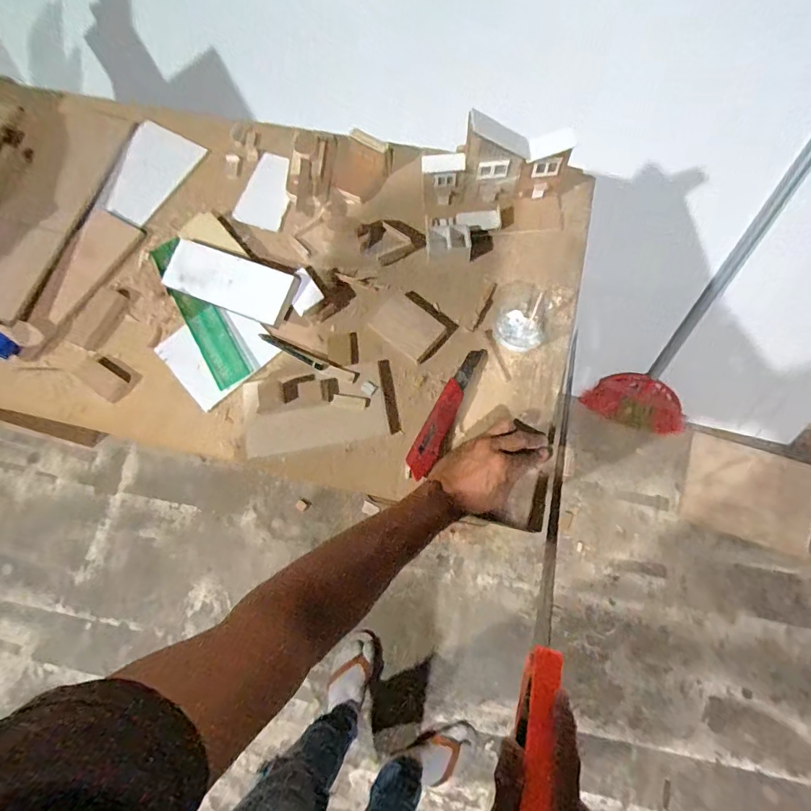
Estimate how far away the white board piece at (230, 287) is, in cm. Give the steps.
Edge pixels: (170, 257), (291, 303)
Real span across the line of sight: about 16.7 cm
Apparent span = sqrt((291 - 170)^2 + (303 - 257)^2) = 129 px
Focal length: about 460 px
Depth = focal length * real span / apparent span = 460 * 16.7 / 129 = 59.6 cm
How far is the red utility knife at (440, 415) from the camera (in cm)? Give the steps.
Edge pixels: (481, 349), (411, 479)
Real span across the line of sight: about 18.4 cm
Apparent span = sqrt((481 - 411)^2 + (479 - 349)^2) = 148 px
Depth = focal length * real span / apparent span = 460 * 18.4 / 148 = 57.2 cm
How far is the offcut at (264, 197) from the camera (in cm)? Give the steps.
Edge pixels: (279, 156), (253, 226)
Real span across the line of sight: about 11.0 cm
Apparent span = sqrt((279 - 253)^2 + (226 - 156)^2) = 75 px
Depth = focal length * real span / apparent span = 460 * 11.0 / 75 = 67.5 cm
